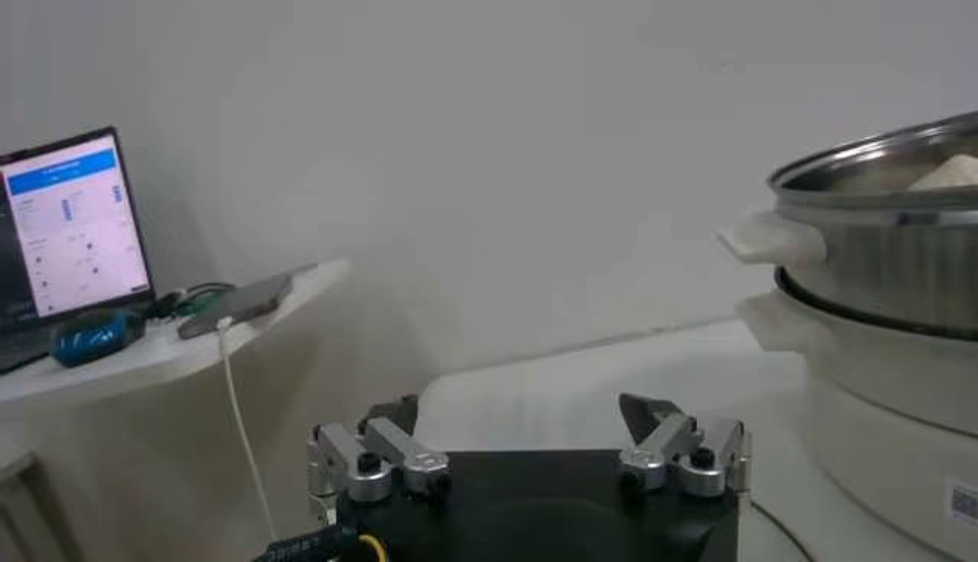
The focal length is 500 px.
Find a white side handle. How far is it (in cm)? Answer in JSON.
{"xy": [769, 239], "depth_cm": 31.2}
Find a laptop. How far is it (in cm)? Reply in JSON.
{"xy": [72, 254], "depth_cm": 70.2}
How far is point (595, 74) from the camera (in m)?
0.616
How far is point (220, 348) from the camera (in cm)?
38.0
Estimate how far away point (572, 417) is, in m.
0.546
